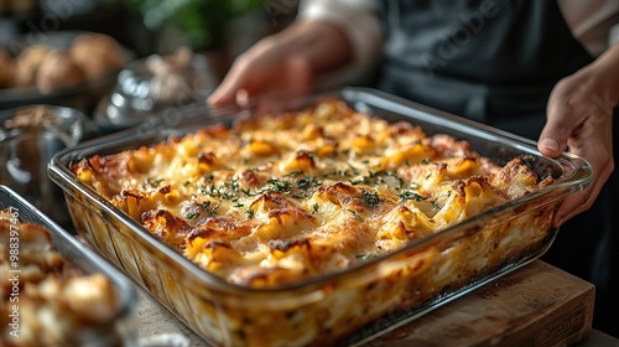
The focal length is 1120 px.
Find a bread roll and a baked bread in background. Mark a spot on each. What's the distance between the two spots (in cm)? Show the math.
Bread roll: pixel (97, 53), depth ~ 156.7 cm
Baked bread in background: pixel (58, 72), depth ~ 148.0 cm
Gap across the image ~ 4.8 cm
Depth gap = 156.7 - 148.0 = 8.7 cm
Distance = sqrt(gap across the image**2 + depth gap**2) = sqrt(4.8**2 + 8.7**2) = 9.9 cm
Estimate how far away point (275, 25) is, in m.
1.92
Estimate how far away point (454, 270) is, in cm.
95.5
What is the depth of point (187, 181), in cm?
105.8
